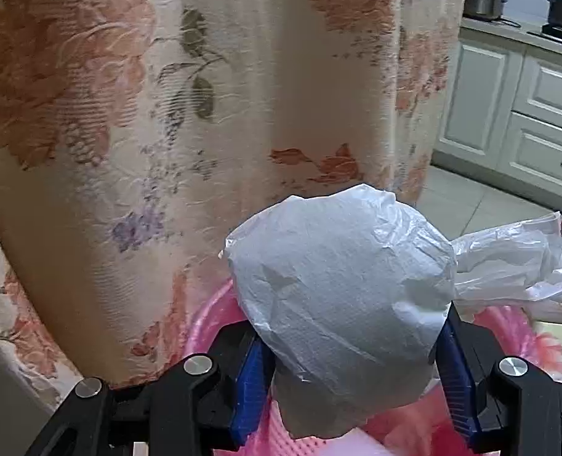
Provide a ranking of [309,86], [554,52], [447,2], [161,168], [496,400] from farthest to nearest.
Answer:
[554,52] > [447,2] > [309,86] > [161,168] > [496,400]

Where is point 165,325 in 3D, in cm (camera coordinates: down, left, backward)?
(6.0, 7.4, -22.4)

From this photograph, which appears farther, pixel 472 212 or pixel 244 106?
pixel 472 212

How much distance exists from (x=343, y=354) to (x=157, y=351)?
159mm

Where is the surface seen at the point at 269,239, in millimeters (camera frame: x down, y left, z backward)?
(3, 3, -102)

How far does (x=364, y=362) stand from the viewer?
9.5cm

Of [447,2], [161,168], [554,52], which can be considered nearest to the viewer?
[161,168]

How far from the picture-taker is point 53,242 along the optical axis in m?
0.16

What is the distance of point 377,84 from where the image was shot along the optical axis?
0.995 ft

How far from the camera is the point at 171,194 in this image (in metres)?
0.23

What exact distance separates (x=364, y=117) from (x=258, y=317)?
265 millimetres

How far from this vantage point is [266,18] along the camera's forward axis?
24.0 centimetres

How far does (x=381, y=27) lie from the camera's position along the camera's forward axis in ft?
0.89

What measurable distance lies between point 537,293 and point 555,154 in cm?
171.6

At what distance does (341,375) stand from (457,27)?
0.58 meters

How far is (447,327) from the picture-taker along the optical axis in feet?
0.30

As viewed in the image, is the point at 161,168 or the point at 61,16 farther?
the point at 161,168

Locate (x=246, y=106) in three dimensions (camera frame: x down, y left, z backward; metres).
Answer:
(-0.087, 0.027, -0.267)

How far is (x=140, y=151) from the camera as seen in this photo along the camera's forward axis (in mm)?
178

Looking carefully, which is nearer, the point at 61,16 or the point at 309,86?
the point at 61,16

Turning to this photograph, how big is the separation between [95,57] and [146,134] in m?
0.06

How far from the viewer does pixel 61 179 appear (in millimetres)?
146

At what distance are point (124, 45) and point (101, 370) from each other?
0.568ft
